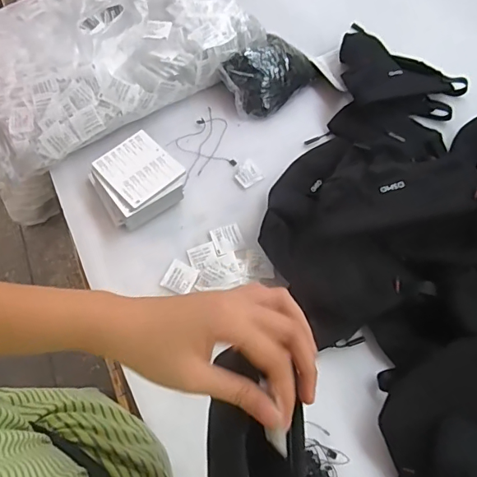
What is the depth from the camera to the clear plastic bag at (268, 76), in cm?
76.3
